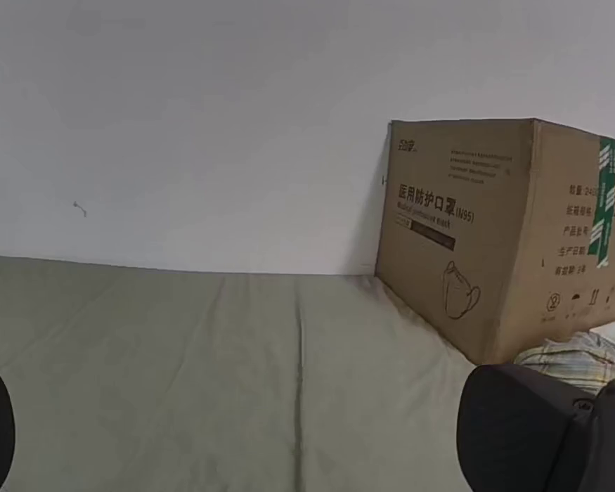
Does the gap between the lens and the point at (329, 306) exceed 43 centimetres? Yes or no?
yes
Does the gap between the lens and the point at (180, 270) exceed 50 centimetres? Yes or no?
yes
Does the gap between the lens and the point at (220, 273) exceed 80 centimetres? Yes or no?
yes
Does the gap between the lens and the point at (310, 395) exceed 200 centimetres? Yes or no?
no
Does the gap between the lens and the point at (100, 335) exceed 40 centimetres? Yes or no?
yes
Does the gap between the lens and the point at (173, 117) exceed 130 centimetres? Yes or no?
no
